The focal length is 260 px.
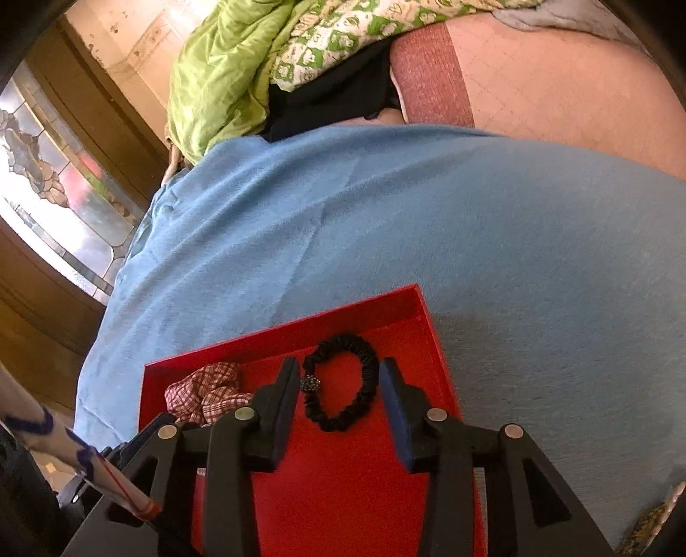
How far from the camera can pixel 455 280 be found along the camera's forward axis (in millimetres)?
171

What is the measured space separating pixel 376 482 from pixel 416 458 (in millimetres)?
81

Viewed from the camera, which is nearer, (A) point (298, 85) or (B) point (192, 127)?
(A) point (298, 85)

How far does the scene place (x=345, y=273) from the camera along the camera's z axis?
8.19 inches

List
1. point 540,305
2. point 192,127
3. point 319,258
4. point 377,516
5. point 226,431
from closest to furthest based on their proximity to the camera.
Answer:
point 226,431, point 377,516, point 540,305, point 319,258, point 192,127

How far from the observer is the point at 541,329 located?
0.129 meters

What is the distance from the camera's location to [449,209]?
20.5cm

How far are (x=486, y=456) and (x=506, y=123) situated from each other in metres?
0.377

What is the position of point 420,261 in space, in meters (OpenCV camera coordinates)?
(0.061, -0.026, 0.189)

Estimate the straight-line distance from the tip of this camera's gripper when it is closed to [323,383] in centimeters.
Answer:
3.9

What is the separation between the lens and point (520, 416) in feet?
0.363

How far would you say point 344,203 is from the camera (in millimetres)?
249

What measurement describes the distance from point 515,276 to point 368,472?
0.522 feet

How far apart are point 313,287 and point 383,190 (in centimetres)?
12.0

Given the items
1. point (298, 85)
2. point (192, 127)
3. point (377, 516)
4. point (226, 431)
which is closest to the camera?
point (226, 431)

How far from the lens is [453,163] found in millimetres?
236

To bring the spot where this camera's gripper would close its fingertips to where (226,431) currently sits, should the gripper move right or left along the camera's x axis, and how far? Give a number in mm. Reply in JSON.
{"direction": "left", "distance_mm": 34}

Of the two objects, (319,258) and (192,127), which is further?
(192,127)

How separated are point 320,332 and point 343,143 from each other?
25.3 cm

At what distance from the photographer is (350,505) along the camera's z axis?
0.378 feet

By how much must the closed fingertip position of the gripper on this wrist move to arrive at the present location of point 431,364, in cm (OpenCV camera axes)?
(5.5, 0.5, 1.7)

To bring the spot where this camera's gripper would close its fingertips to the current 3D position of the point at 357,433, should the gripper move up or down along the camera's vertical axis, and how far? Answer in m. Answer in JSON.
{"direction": "down", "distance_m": 0.044}

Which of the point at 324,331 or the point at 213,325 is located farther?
the point at 213,325

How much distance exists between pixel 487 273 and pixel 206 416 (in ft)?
0.697

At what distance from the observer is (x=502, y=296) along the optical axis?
151 mm

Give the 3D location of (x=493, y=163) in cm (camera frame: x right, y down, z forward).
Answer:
(16.6, -14.1, 21.9)

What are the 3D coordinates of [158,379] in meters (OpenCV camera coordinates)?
(-0.164, 0.076, 0.191)
